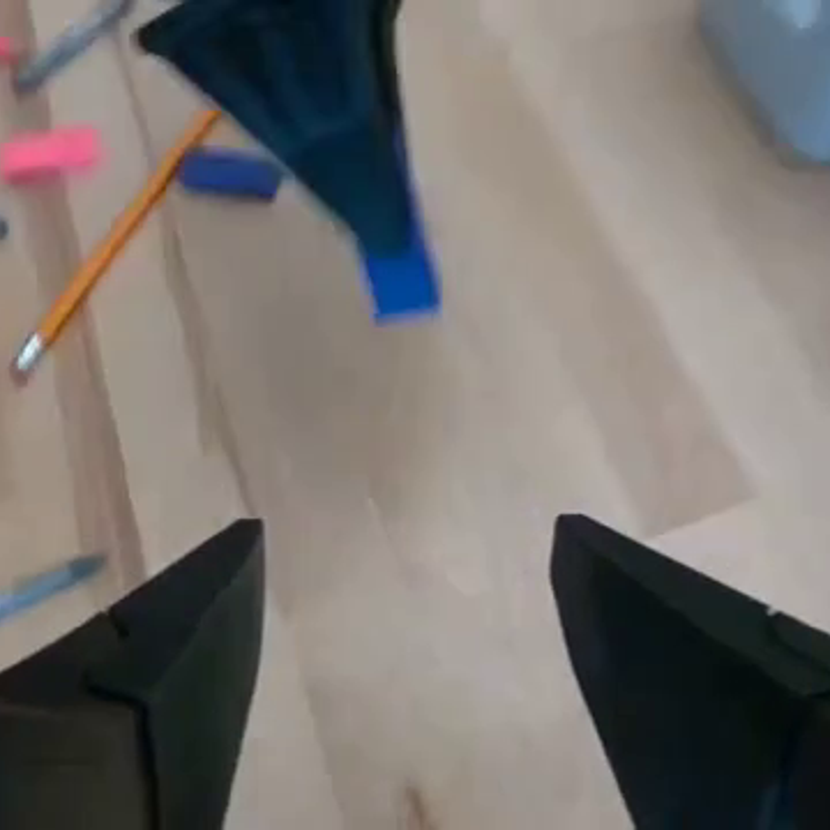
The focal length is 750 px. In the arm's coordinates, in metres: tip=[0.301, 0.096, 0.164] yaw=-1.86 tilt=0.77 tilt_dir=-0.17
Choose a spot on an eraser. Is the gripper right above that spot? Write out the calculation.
Eraser: pixel (400, 284)
Going straight down, the gripper lands at: (421, 660)
Gap right in the image ≈ 0.000 m
Gap up in the image ≈ 0.085 m
Image right, in the arm's axes = (cos(yaw), sin(yaw)) = (cos(-1.86), sin(-1.86)) = (-0.285, -0.958)
Image up, in the arm's axes = (-sin(yaw), cos(yaw)) = (0.958, -0.285)
Move = gap right × image right + gap up × image up = 0.000 × (-0.285, -0.958) + 0.085 × (0.958, -0.285) = (0.081, -0.024) m
Goal = tip + move = (0.301, 0.096) + (0.081, -0.024) = (0.382, 0.072) m
Length of the move = √(0.081² + (-0.024)²) = 0.084 m
Lined up (within 0.02 m)? 0.084 ≥ 0.02, so no
